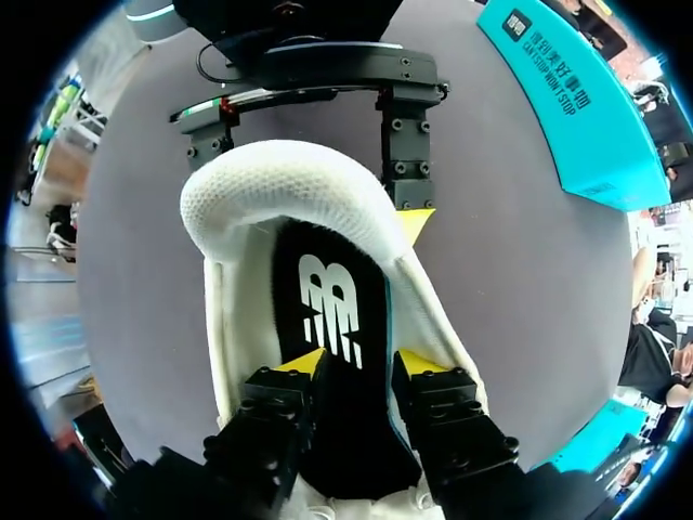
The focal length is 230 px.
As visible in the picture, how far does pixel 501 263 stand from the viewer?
0.539 feet

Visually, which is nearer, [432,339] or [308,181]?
[308,181]

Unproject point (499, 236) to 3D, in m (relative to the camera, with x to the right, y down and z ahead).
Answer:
(0.115, -0.025, 0.165)

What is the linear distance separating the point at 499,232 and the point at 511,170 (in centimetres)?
6.9

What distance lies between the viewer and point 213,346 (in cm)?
7.3

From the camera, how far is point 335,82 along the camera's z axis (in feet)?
0.232

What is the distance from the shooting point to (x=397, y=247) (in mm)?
76

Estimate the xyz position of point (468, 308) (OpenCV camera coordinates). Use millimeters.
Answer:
(81, 32, 160)

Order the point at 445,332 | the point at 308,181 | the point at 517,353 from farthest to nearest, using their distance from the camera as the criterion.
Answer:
1. the point at 517,353
2. the point at 445,332
3. the point at 308,181

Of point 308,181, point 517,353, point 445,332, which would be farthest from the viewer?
point 517,353

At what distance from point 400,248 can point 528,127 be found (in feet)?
0.863

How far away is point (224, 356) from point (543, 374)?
0.280 m

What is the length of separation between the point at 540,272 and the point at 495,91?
213 millimetres

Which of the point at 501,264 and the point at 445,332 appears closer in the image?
the point at 445,332

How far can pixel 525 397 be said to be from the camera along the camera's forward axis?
0.165 metres

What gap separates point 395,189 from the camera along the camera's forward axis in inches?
3.67

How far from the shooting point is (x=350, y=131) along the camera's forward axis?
0.155 metres

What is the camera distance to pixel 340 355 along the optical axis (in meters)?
0.112

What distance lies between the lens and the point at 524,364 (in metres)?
0.165

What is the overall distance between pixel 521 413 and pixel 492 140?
0.286 meters

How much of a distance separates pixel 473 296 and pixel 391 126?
135 millimetres

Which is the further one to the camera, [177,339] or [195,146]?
[177,339]

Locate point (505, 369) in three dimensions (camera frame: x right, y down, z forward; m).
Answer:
(0.130, 0.094, 0.162)
